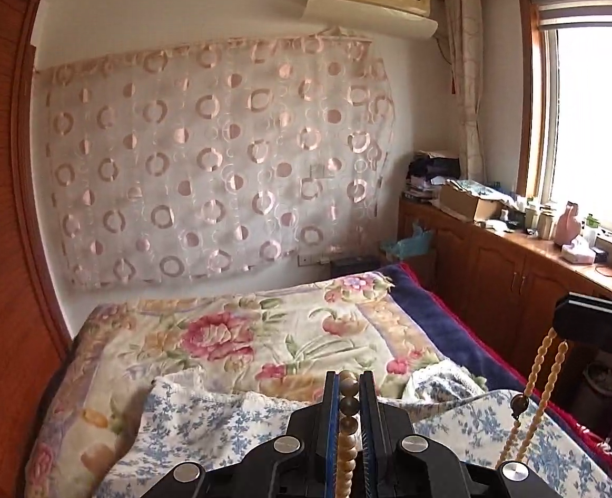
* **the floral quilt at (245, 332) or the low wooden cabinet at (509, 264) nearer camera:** the floral quilt
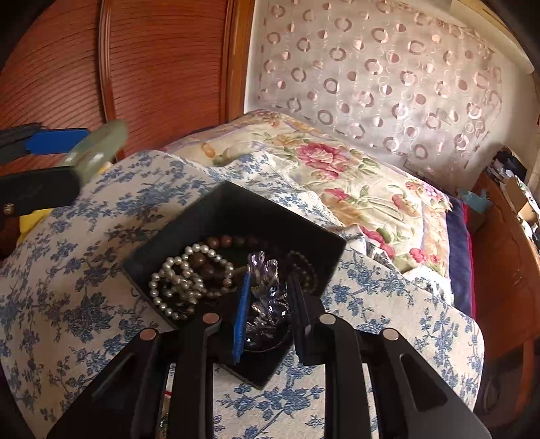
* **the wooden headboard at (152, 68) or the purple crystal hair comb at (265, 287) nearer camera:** the purple crystal hair comb
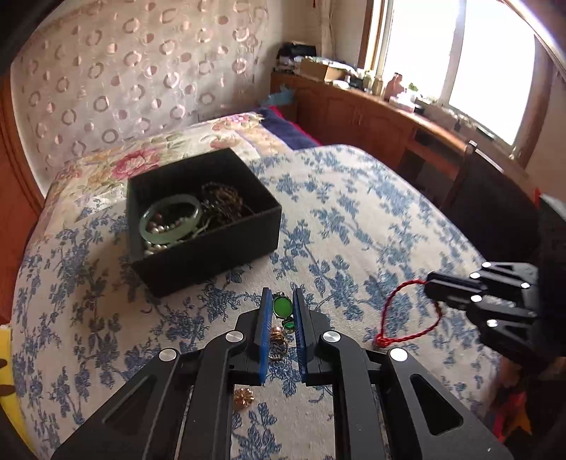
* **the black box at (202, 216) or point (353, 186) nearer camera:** the black box at (202, 216)
